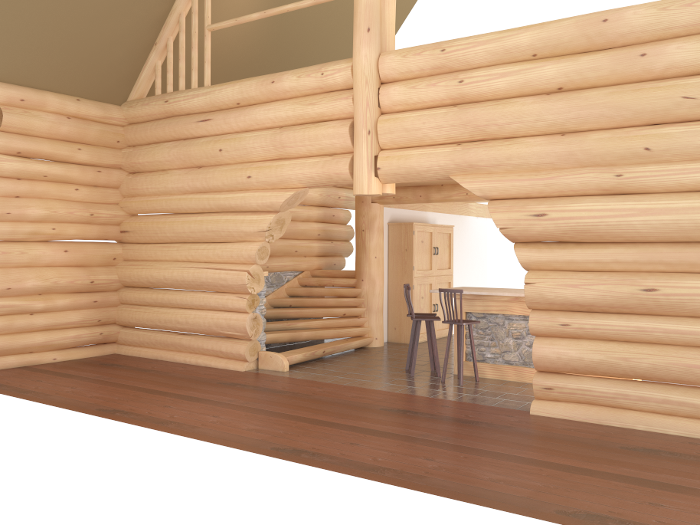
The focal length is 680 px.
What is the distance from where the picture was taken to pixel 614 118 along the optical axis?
7.34 meters

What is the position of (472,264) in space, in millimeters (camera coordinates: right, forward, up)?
(3111, 17221, -58)

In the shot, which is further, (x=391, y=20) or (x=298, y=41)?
(x=298, y=41)

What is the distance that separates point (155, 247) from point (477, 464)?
24.7 feet

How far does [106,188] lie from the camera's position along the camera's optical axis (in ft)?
38.8

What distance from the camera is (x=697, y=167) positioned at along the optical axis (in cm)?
688

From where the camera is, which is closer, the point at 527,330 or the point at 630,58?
the point at 630,58

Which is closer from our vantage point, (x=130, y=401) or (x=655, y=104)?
(x=655, y=104)

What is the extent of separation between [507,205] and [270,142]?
3.80 metres

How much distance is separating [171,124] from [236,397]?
5091 mm

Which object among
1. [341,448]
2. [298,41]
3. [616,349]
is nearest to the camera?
[341,448]

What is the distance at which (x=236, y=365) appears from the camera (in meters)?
10.4

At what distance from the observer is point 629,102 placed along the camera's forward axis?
7.19 m

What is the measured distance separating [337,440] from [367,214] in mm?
6924

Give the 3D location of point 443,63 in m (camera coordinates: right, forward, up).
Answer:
(1.17, 8.49, 2.49)

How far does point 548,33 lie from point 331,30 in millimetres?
7475

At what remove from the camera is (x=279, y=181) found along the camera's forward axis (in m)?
9.96

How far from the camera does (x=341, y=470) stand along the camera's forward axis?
572 centimetres

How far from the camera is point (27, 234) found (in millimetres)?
10678

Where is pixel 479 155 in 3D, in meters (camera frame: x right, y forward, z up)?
(1.55, 8.15, 1.28)

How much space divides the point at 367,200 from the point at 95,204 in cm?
490

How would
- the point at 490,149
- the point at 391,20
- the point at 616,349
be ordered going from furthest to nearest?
the point at 391,20, the point at 490,149, the point at 616,349

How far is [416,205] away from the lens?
14.7 m
